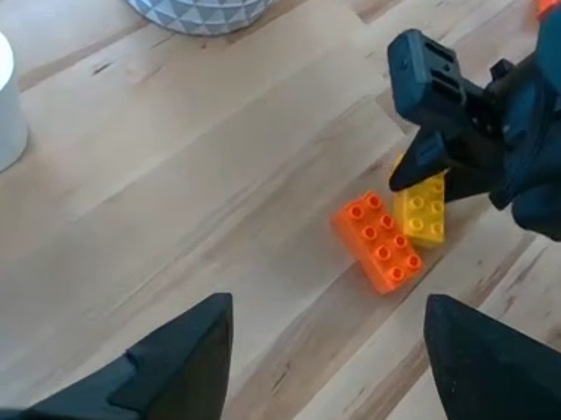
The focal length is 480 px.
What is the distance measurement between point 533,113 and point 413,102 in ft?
0.21

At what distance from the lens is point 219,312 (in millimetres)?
93

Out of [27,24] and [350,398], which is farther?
[27,24]

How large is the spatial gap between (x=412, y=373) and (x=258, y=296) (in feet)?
0.39

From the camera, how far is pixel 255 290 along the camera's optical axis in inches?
12.07

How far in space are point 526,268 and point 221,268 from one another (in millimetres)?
238

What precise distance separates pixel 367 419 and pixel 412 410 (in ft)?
0.11

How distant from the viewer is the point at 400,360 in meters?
0.32

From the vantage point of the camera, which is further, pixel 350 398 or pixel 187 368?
pixel 350 398

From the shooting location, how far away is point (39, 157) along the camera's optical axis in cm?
29.8

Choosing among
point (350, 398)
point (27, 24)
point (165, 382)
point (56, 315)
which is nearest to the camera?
point (165, 382)

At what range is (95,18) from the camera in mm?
338

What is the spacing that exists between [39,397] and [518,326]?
1.060 feet

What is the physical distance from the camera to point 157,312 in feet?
0.94

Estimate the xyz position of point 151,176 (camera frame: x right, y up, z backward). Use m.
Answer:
(-0.082, 0.021, -0.312)

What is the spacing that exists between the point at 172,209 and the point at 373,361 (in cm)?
16.5

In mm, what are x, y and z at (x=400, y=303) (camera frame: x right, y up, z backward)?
(84, -66, -330)

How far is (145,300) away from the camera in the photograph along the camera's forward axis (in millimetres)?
287

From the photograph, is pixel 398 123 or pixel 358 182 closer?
pixel 358 182

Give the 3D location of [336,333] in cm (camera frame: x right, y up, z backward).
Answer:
(3.7, -8.1, -31.1)

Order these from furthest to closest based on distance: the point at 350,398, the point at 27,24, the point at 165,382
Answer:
the point at 27,24, the point at 350,398, the point at 165,382

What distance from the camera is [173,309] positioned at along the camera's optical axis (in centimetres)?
28.9

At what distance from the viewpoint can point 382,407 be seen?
303 millimetres
